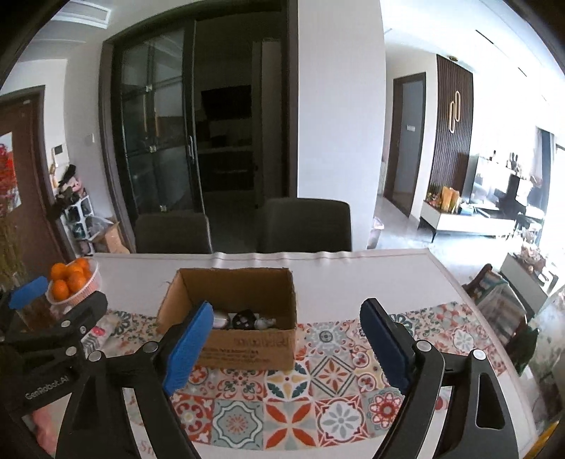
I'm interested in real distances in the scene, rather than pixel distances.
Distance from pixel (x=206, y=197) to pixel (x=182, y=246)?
2792 mm
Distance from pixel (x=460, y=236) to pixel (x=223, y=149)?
3626 mm
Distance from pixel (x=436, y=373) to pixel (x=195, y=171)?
1674 mm
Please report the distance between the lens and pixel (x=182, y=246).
757 mm
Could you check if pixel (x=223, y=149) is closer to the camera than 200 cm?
No
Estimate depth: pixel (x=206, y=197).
3294 mm
